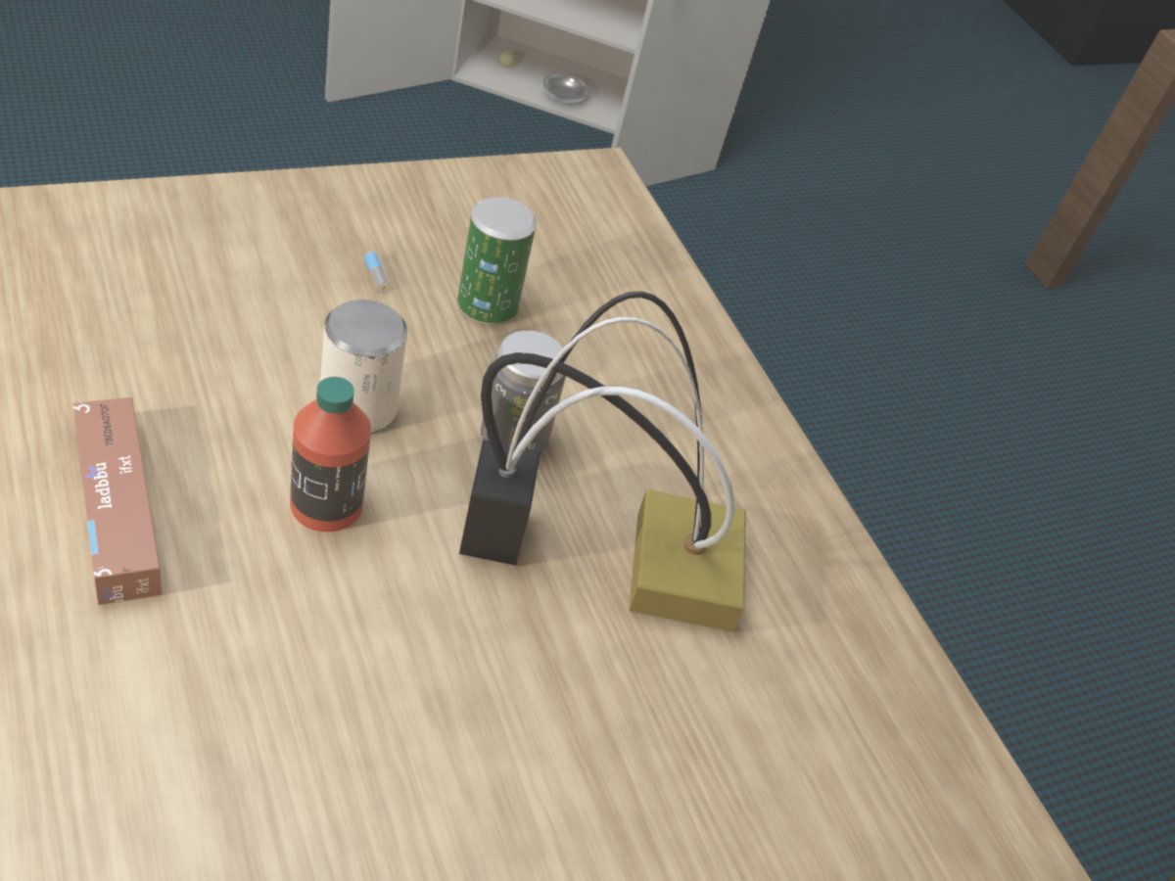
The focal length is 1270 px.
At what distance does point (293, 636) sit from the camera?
1036 millimetres

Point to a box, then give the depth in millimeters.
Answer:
(117, 501), 1046 millimeters

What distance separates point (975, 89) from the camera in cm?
332.0

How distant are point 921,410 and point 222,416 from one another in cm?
157.0

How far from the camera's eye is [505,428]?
118.0cm

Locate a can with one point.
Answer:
(495, 259)

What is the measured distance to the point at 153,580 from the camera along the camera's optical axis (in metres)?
1.02

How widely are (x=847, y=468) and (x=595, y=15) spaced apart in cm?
117.8

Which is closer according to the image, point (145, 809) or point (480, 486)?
point (145, 809)

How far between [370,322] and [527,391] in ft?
0.51

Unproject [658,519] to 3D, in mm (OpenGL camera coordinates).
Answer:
(64, -71, -1148)

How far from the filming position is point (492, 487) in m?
1.07

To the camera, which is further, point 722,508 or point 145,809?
point 722,508

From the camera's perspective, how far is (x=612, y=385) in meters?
1.31

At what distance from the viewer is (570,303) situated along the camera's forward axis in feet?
4.55

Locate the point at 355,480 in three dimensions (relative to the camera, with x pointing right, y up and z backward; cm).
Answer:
(-19.7, -3.4, -108.0)

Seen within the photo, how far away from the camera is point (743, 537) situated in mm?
1153

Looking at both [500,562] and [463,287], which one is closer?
[500,562]

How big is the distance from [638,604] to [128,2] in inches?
90.30
